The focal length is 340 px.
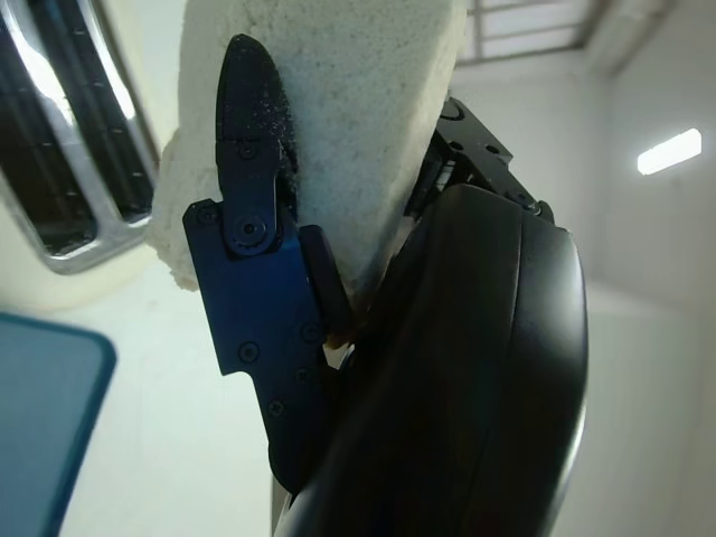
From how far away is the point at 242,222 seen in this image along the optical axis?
7.7 centimetres

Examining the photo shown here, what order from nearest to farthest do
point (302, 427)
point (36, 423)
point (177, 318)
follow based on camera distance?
point (302, 427)
point (36, 423)
point (177, 318)

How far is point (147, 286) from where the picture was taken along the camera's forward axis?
0.40 m

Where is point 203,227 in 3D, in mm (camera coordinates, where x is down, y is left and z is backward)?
(-8, 33, -78)

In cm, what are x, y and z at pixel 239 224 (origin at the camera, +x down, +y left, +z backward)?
(-0.9, 2.5, -7.7)

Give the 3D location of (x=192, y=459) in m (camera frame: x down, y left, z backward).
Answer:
(0.268, 0.213, -0.461)

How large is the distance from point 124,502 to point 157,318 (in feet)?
0.66

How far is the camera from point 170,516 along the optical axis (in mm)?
420

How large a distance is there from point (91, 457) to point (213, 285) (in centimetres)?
38.8

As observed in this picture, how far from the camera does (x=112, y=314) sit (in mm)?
359

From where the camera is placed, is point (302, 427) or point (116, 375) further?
point (116, 375)

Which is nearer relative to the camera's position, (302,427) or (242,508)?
(302,427)

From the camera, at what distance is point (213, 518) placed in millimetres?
496

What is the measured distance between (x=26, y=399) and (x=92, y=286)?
0.11m

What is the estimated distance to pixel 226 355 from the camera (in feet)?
0.25

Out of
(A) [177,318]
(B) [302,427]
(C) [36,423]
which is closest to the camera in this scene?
(B) [302,427]

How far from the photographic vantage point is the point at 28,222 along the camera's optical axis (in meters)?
0.27

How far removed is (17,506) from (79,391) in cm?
10.0

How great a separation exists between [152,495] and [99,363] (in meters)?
0.18

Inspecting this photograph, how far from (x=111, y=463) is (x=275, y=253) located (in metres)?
0.42

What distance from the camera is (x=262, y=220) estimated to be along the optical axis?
7.7 cm

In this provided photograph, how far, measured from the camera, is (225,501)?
1.710 feet

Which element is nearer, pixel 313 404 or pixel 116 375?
pixel 313 404
